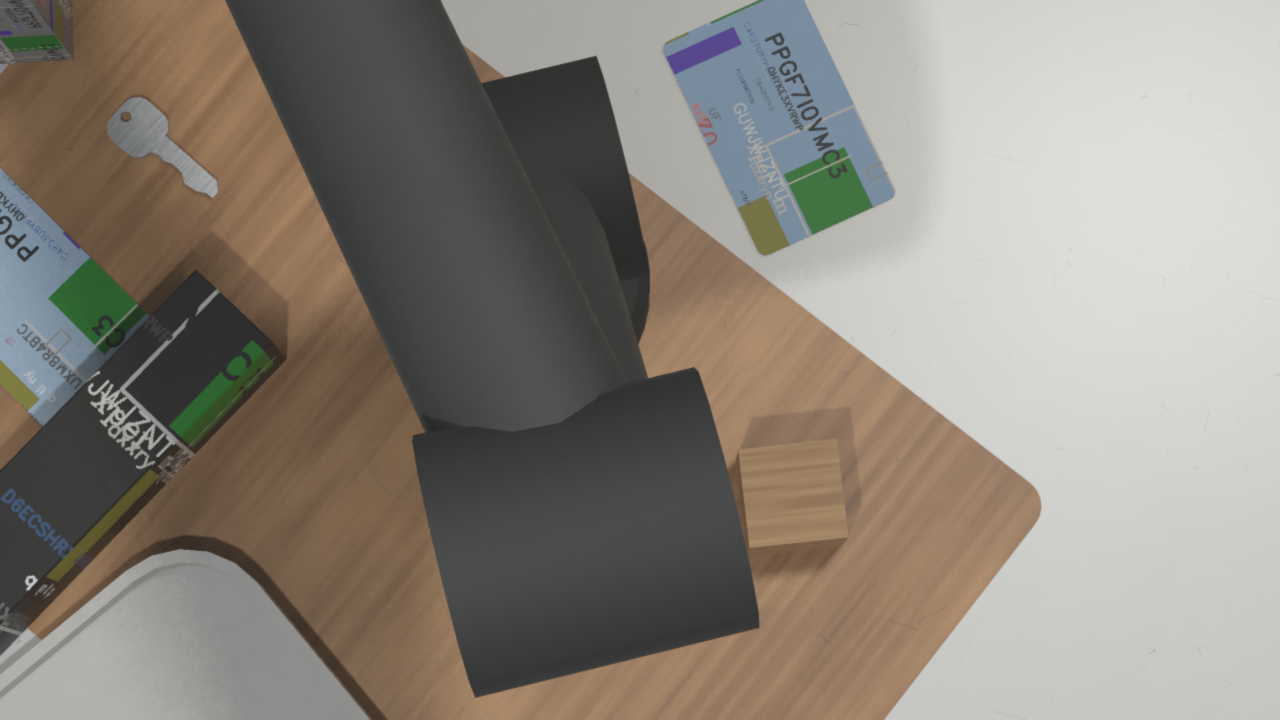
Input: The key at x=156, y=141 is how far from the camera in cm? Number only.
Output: 111.7
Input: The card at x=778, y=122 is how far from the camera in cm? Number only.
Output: 112.1
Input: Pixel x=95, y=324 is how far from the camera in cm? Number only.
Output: 111.0
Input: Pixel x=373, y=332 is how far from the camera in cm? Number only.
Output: 111.0
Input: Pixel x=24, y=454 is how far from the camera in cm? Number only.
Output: 106.1
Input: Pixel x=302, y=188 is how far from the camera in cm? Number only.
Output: 111.8
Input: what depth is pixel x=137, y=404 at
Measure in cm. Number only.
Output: 106.4
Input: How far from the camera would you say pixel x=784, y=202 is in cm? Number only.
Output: 111.6
